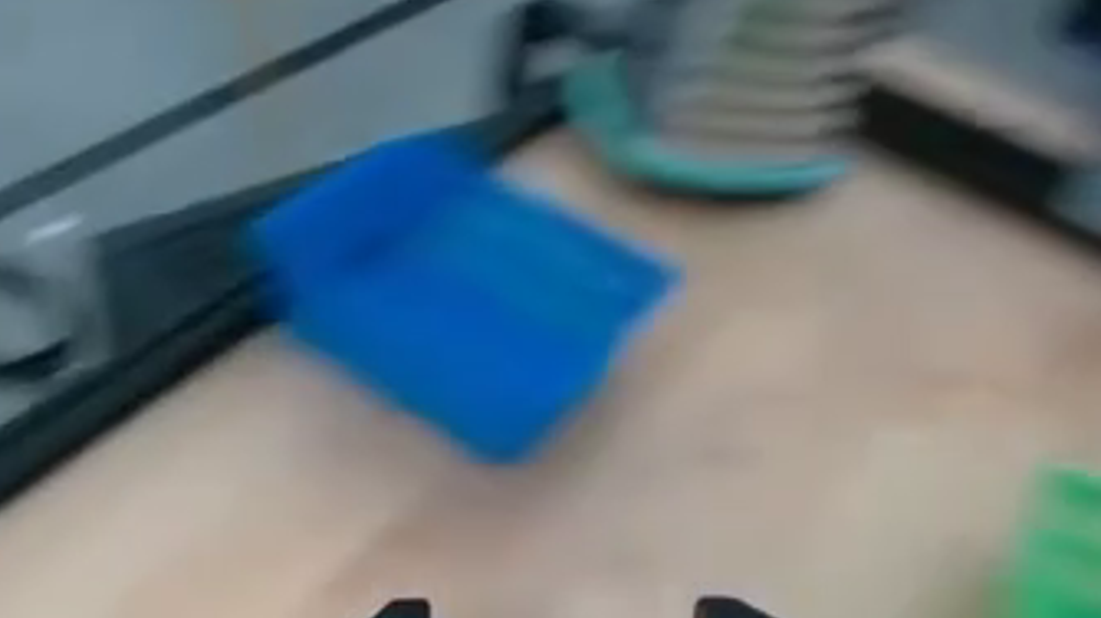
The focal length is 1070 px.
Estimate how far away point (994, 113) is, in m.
0.72
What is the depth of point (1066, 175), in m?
0.67
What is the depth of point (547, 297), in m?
0.51
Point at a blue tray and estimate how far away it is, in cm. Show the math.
Pixel: (468, 300)
Endpoints: (304, 191), (599, 377)
Span in the image = √((599 - 304)² + (377 - 191)²) = 349 px
Physical span ≈ 15.7 cm
Depth = focal length · physical span / span in the image = 1070 · 15.7 / 349 = 48.1 cm
